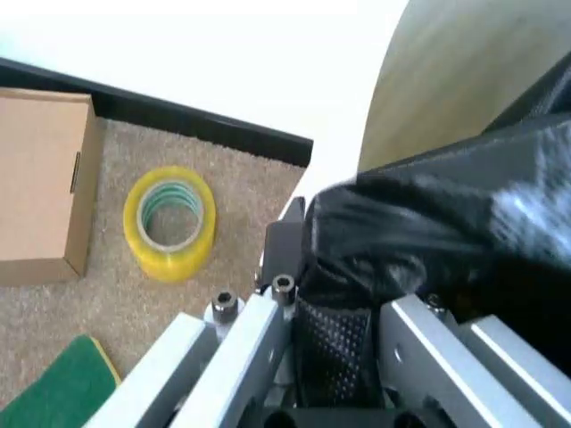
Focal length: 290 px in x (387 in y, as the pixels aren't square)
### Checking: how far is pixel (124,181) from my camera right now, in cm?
44.8 cm

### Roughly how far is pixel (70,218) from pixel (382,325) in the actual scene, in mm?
403 mm

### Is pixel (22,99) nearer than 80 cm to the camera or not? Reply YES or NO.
YES

